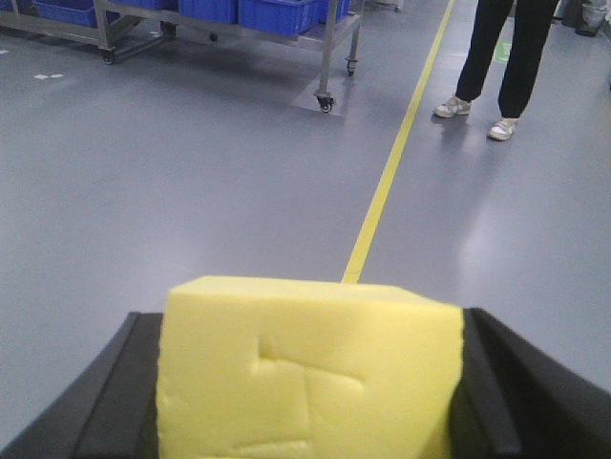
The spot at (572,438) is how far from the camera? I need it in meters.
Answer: 0.07 m
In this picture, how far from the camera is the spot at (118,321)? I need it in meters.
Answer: 1.34 m
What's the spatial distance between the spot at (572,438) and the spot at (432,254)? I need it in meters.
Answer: 1.71 m
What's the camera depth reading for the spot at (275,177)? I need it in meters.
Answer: 2.06 m
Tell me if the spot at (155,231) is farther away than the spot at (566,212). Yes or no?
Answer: no
